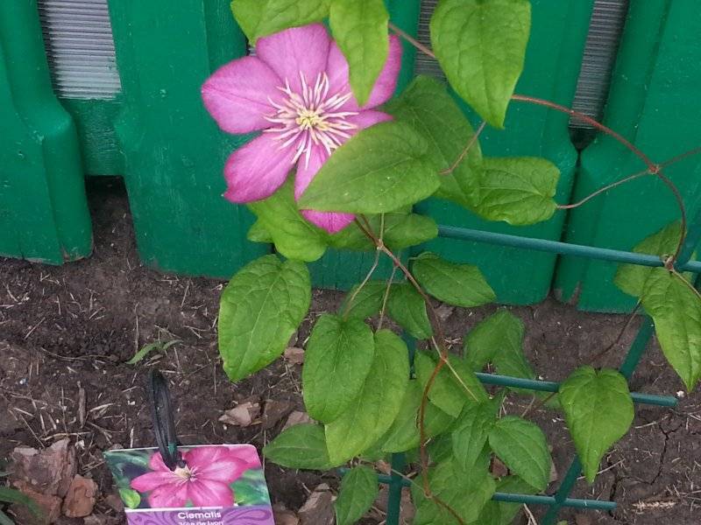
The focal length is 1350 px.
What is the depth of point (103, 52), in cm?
90.9
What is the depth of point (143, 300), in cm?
100.0
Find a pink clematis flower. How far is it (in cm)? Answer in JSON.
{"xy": [293, 111], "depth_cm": 59.9}
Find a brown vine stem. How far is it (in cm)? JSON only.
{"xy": [598, 127], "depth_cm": 65.6}
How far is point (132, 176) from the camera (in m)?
0.93
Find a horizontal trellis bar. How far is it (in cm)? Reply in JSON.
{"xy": [525, 496], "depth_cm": 83.6}
